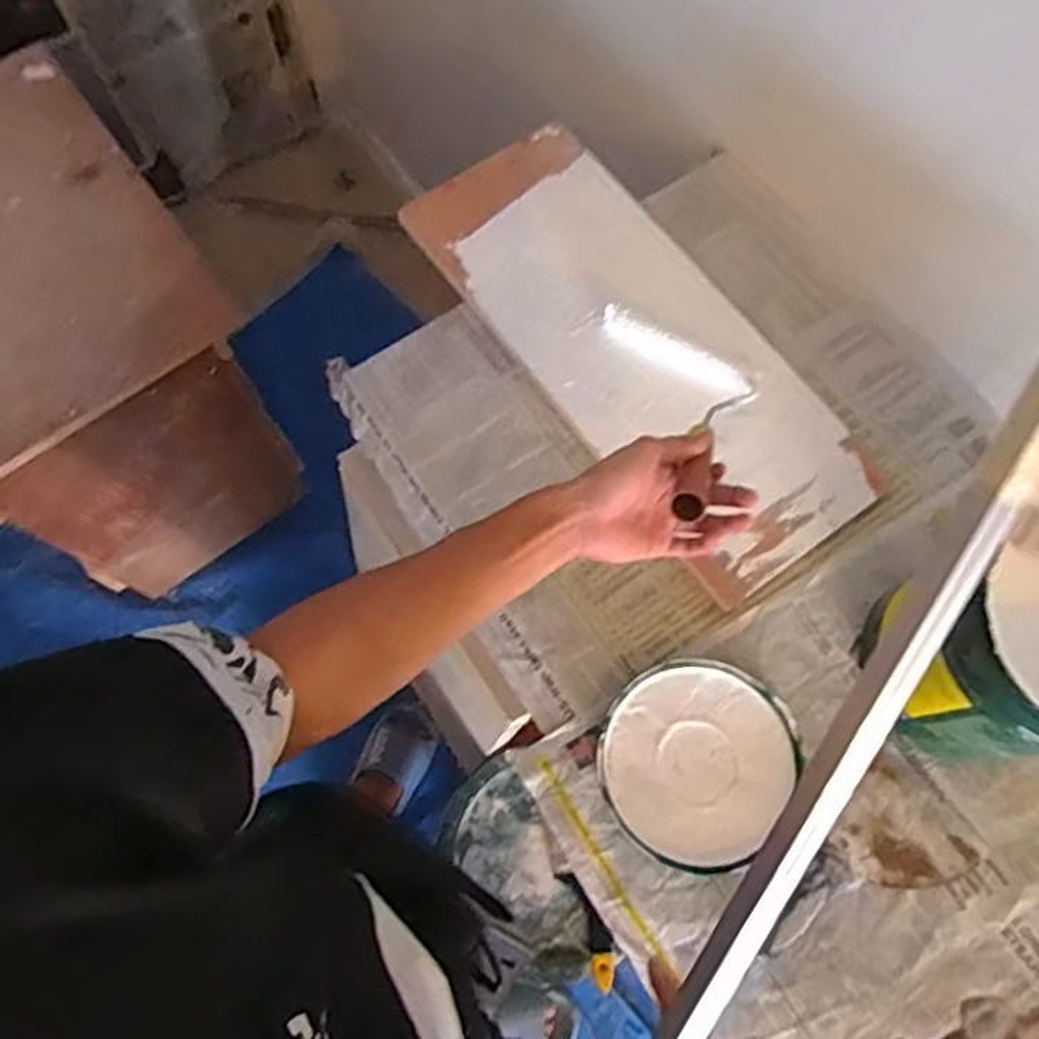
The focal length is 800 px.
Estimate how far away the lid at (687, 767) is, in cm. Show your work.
Opposite edges: (701, 660), (701, 873)
Actual size ≈ 18.2 cm
Size in pixels = 873 − 660 = 213 px
Distance from the camera = focal length × actual size / size in pixels = 800 × 18.2 / 213 = 68.4 cm
